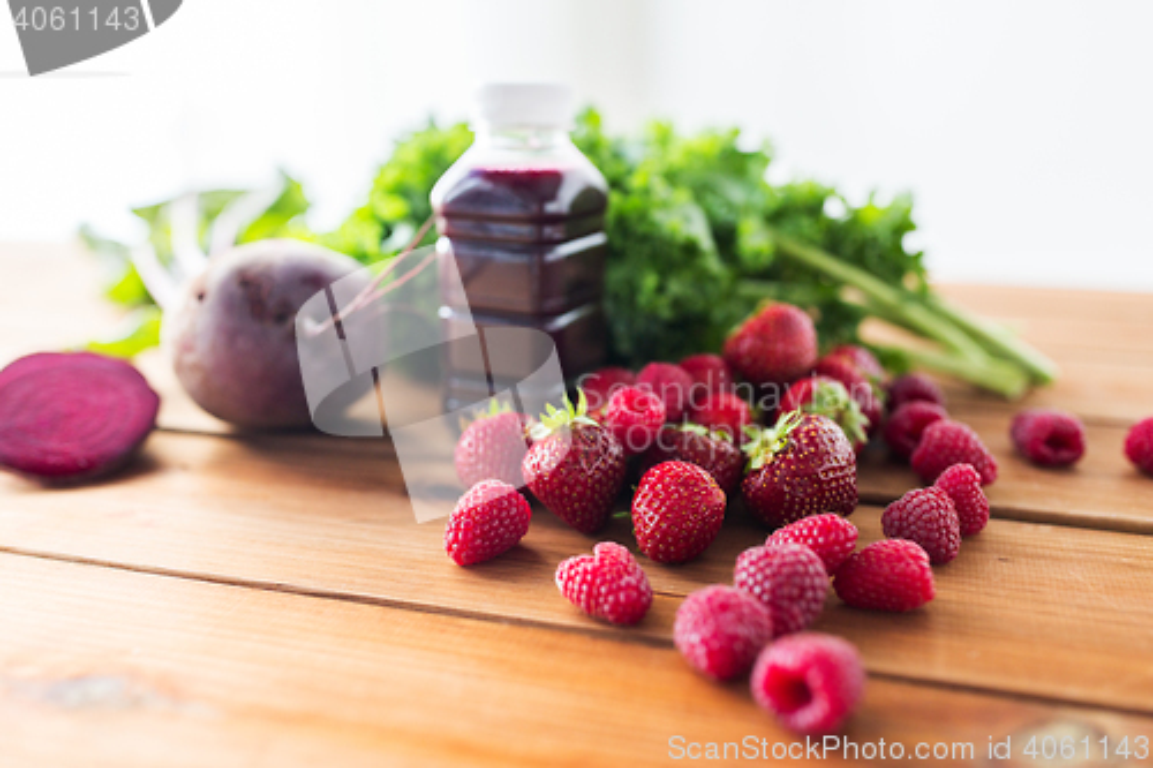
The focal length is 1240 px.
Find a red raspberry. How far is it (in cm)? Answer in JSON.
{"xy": [810, 681], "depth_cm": 26.8}
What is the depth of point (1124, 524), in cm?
36.2
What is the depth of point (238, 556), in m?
0.34
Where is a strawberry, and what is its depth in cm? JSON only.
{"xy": [575, 467], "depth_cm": 34.1}
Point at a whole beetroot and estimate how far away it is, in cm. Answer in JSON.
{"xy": [252, 330], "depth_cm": 41.3}
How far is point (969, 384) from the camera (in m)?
0.50
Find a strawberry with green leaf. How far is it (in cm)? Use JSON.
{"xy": [799, 469], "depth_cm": 34.1}
